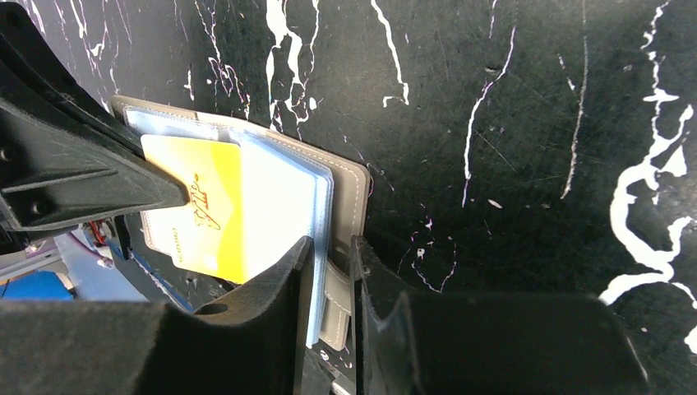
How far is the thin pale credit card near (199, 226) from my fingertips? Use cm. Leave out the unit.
8.9
